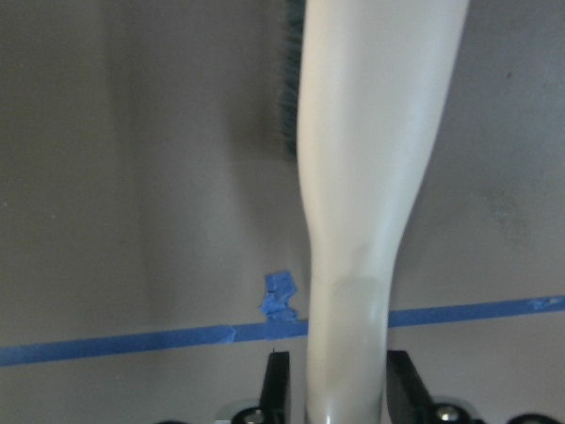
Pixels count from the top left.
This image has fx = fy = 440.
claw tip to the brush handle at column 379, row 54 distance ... 114 millimeters
